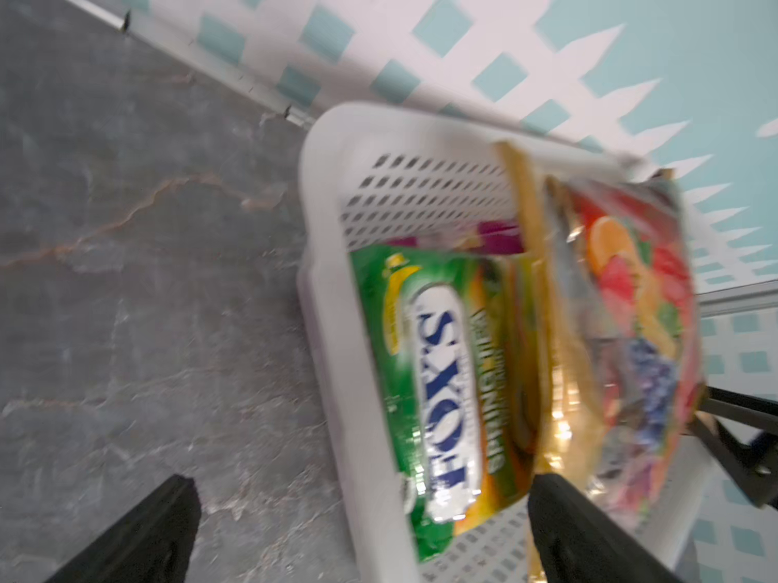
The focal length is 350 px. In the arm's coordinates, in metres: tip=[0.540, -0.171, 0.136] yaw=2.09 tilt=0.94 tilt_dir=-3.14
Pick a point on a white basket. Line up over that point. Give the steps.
White basket: pixel (400, 171)
Spot straight below the gripper: (238, 458)
Offset right in the picture ≈ 0.046 m
Offset up in the picture ≈ 0.135 m
Picture right, in the arm's axes = (cos(yaw), sin(yaw)) = (cos(2.09), sin(2.09)) = (-0.496, 0.868)
Picture up, in the arm's axes = (-sin(yaw), cos(yaw)) = (-0.868, -0.496)
Move = offset right × picture right + offset up × picture up = 0.046 × (-0.496, 0.868) + 0.135 × (-0.868, -0.496) = (-0.140, -0.027) m
Goal = tip + move = (0.540, -0.171) + (-0.140, -0.027) = (0.400, -0.198) m
Distance to move = √((-0.140)² + (-0.027)²) = 0.143 m
Lined up to begin with (within 0.02 m)? 0.143 ≥ 0.02, so no
